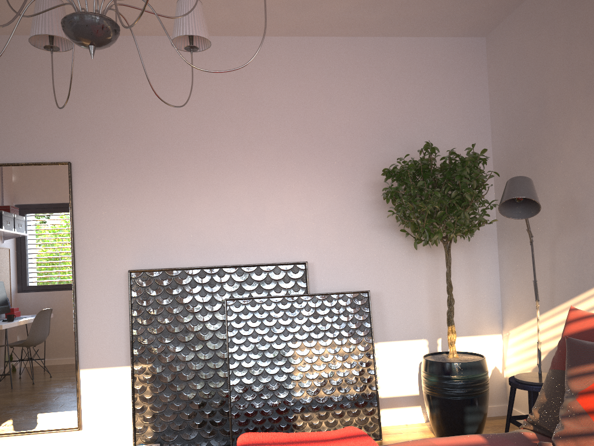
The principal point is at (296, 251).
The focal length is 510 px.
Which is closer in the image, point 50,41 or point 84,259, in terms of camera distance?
point 50,41

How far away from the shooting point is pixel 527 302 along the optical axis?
3.59 meters

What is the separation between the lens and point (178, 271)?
11.8 ft

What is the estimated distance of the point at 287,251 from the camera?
12.3 feet

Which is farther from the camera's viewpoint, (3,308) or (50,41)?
(3,308)

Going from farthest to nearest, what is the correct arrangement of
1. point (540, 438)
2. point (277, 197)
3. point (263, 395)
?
point (277, 197) → point (263, 395) → point (540, 438)

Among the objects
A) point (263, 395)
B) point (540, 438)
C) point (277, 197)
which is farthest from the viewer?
point (277, 197)

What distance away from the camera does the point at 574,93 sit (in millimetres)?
2994

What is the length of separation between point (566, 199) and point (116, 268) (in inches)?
117

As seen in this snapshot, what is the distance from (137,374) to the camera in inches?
137

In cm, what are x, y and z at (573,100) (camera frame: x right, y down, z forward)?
(162, -88, 300)

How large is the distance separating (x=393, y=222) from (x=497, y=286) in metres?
0.96

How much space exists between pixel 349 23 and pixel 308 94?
56cm

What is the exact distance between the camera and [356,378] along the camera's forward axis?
3.55 metres

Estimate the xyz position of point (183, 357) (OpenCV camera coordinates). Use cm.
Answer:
(-78, 73, 354)

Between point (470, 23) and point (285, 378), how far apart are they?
287 cm

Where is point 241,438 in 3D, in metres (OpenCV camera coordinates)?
(-0.20, 0.67, 1.82)

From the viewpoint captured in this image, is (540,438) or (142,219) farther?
(142,219)

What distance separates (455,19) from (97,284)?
3148 mm

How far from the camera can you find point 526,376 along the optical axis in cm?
305

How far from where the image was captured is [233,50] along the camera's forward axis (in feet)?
12.3

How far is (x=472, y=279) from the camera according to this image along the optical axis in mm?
3920

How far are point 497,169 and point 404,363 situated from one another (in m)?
1.62
